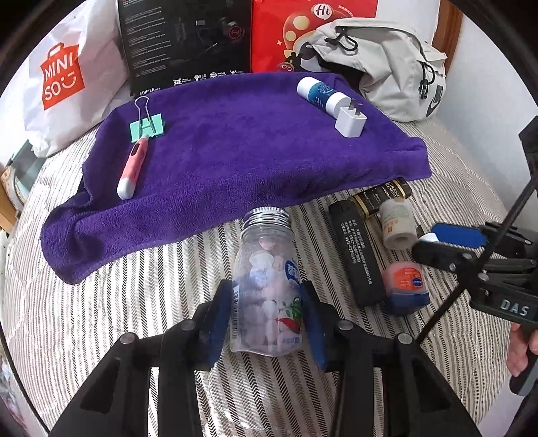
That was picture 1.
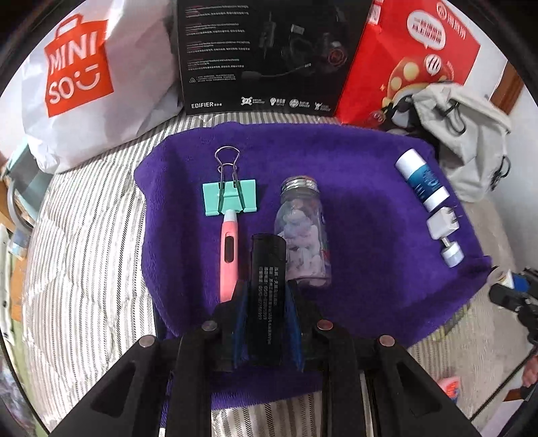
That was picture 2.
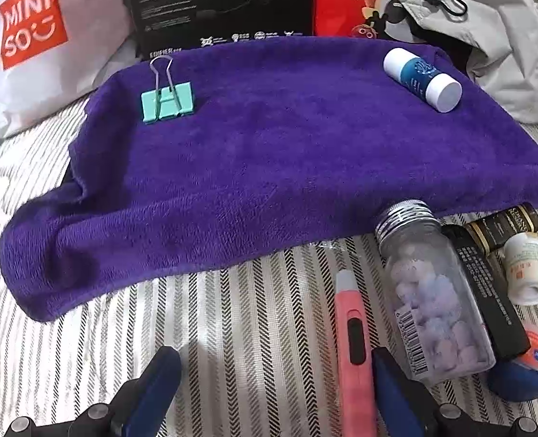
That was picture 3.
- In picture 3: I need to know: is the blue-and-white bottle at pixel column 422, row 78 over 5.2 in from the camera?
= yes
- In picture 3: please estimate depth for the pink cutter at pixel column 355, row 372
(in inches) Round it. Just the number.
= 4
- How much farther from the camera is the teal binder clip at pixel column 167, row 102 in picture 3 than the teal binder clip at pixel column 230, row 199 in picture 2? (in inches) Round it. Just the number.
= 2
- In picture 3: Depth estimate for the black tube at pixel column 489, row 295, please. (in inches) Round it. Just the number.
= 4
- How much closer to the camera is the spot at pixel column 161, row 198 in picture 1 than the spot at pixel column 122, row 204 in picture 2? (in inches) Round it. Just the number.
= 2
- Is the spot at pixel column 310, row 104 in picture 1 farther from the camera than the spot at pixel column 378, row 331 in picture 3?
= yes
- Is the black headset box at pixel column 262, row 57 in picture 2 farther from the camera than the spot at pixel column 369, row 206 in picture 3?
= yes
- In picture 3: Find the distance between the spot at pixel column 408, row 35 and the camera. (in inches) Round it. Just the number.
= 12
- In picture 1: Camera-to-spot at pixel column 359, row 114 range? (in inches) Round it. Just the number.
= 7
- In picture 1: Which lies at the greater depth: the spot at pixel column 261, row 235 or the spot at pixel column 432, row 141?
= spot at pixel column 432, row 141
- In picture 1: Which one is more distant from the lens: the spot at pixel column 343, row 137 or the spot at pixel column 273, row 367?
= spot at pixel column 343, row 137
